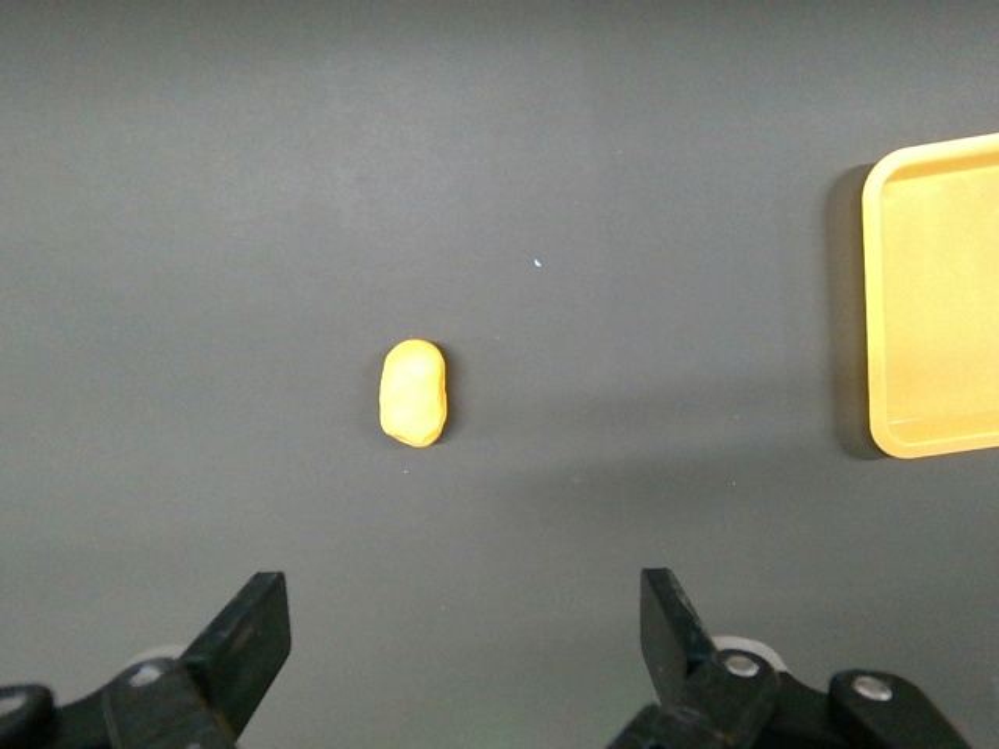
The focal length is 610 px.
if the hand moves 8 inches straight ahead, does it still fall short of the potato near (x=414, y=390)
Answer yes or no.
yes
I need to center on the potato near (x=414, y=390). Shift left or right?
Confirmed: left.
